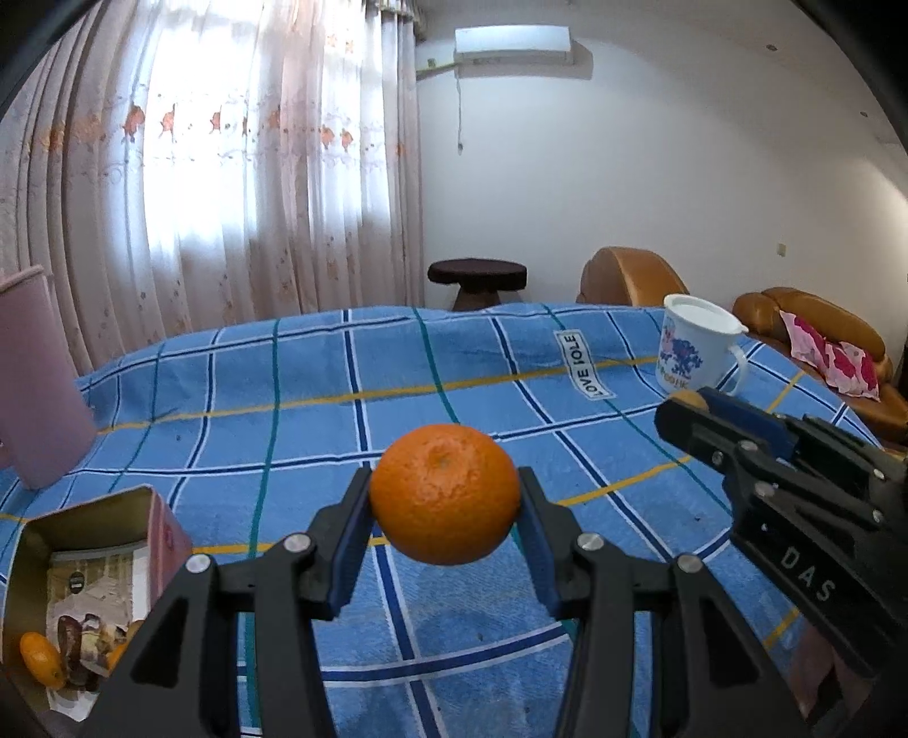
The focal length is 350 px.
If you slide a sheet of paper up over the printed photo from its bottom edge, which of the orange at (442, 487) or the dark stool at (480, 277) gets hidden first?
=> The orange.
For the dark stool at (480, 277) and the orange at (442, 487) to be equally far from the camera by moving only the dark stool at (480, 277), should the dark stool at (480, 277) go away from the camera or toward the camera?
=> Toward the camera.
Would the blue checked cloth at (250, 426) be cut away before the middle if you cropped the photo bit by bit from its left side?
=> Yes.
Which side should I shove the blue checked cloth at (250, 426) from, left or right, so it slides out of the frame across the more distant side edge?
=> Left.
